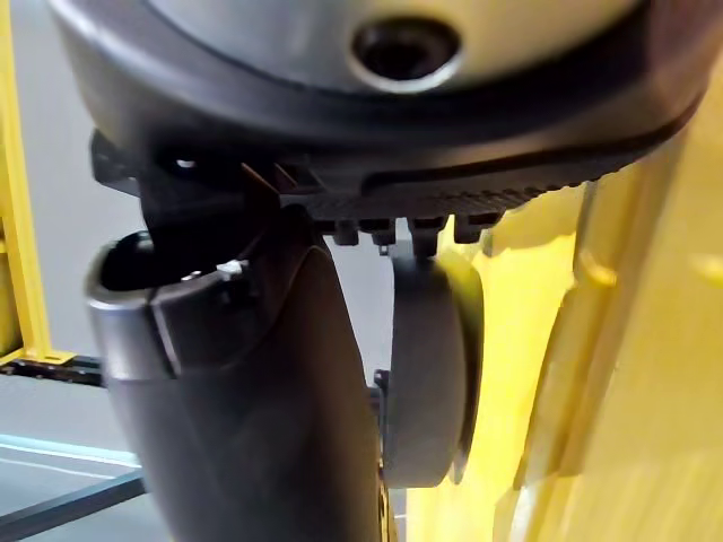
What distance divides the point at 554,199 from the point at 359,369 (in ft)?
0.220

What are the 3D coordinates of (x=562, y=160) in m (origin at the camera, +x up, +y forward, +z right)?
(0.019, 0.057, 0.032)

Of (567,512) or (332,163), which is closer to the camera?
(332,163)

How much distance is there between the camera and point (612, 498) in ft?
0.296

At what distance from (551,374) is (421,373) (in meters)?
0.053

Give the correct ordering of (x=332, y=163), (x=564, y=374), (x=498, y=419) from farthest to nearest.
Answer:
(x=498, y=419) → (x=564, y=374) → (x=332, y=163)

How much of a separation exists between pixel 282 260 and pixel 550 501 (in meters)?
0.099

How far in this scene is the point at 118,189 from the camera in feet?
0.226

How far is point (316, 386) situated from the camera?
0.225 feet

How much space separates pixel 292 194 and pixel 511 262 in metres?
0.076

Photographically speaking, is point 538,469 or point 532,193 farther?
point 538,469

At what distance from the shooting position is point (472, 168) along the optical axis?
60mm

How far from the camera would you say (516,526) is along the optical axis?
10.7cm

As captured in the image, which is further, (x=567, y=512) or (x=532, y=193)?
(x=567, y=512)

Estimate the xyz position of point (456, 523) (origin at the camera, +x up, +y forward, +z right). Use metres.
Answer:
(-0.120, 0.168, 0.043)

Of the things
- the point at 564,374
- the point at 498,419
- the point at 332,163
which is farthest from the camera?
the point at 498,419

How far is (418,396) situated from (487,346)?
0.033 meters

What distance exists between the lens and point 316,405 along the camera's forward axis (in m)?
0.068

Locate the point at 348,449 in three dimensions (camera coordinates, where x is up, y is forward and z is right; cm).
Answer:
(-3.9, 7.7, -0.5)

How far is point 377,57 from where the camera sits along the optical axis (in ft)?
0.145

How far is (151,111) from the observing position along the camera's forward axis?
0.049 m

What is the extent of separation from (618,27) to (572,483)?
10.2 cm

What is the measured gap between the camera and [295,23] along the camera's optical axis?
41 millimetres
